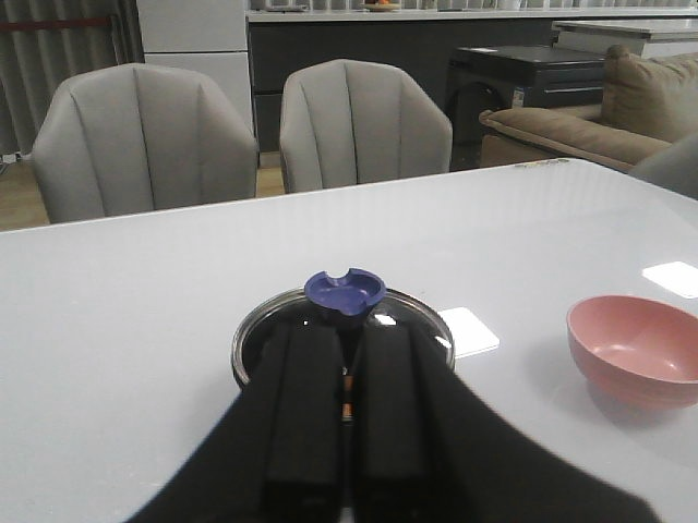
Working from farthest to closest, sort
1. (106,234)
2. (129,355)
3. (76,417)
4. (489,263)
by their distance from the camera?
1. (106,234)
2. (489,263)
3. (129,355)
4. (76,417)

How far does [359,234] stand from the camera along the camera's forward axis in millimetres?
812

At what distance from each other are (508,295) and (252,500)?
620 mm

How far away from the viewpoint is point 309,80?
1398 millimetres

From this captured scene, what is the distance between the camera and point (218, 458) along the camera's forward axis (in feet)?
0.245

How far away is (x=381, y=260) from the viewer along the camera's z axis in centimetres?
73.3

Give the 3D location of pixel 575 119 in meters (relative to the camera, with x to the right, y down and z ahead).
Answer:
(0.739, -0.387, 1.765)

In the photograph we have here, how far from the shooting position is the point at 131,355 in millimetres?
541

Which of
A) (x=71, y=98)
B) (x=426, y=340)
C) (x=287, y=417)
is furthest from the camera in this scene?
(x=71, y=98)

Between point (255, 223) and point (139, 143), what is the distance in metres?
0.628

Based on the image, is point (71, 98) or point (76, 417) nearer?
point (76, 417)

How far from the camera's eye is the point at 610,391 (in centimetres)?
45.3

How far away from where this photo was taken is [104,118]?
1253mm

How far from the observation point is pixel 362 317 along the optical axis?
0.388 metres

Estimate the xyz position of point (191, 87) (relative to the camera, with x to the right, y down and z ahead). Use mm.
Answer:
(-387, -366, 1313)

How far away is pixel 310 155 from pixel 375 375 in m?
1.294

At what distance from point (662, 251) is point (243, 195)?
0.906m

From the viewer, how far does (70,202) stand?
3.881 ft

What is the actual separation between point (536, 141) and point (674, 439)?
147.3 cm

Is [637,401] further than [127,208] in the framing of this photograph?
No

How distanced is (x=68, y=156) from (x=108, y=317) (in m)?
0.723

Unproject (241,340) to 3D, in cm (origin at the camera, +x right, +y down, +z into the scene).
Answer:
(-8.5, 8.1, 42.0)

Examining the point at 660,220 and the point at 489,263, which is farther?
the point at 660,220
